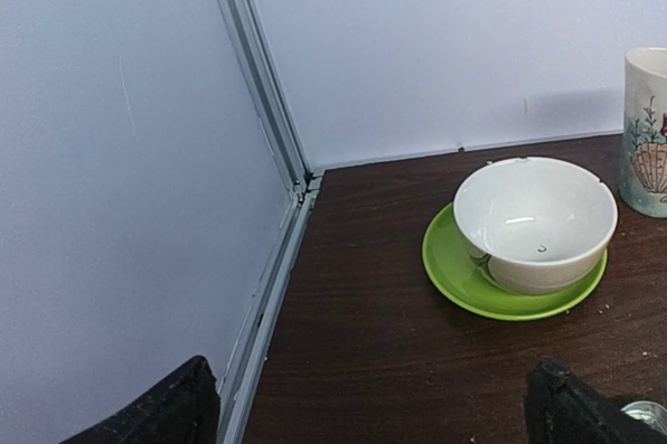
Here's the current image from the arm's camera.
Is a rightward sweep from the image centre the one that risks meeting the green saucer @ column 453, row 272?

yes

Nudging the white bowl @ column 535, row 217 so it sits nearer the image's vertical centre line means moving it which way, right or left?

left

